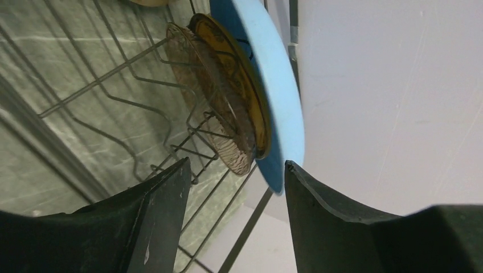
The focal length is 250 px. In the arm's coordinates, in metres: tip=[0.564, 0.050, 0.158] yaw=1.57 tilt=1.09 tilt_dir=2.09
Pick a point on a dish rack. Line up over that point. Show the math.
Dish rack: at (98, 121)
Going straight down, the gripper lands at: (100, 122)
Gap right in the picture ≈ -0.002 m
Gap up in the picture ≈ 0.001 m
Picture right, in the arm's axes = (cos(yaw), sin(yaw)) = (cos(1.57), sin(1.57)) = (0.001, 1.000)
Picture up, in the arm's axes = (-sin(yaw), cos(yaw)) = (-1.000, 0.001)
Move = gap right * picture right + gap up * picture up = -0.002 * (0.001, 1.000) + 0.001 * (-1.000, 0.001) = (-0.001, -0.002) m
Target = tip + move = (0.564, 0.050) + (-0.001, -0.002) = (0.563, 0.048) m
Length of the move = sqrt((-0.001)^2 + (-0.002)^2) = 0.002 m
Lined up to begin with (within 0.02 m)? 0.002 < 0.02, so yes
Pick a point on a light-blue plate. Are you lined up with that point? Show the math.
Light-blue plate: at (242, 15)
Going straight down, the gripper lands at: (100, 122)
Gap right in the picture ≈ 0.029 m
Gap up in the picture ≈ 0.083 m
Picture right, in the arm's axes = (cos(yaw), sin(yaw)) = (cos(1.57), sin(1.57)) = (0.001, 1.000)
Picture up, in the arm's axes = (-sin(yaw), cos(yaw)) = (-1.000, 0.001)
Move = gap right * picture right + gap up * picture up = 0.029 * (0.001, 1.000) + 0.083 * (-1.000, 0.001) = (-0.083, 0.029) m
Target = tip + move = (0.564, 0.050) + (-0.083, 0.029) = (0.481, 0.079) m
Length of the move = sqrt((-0.083)^2 + 0.029^2) = 0.088 m
Lined up (within 0.02 m)? 0.088 >= 0.02, so no
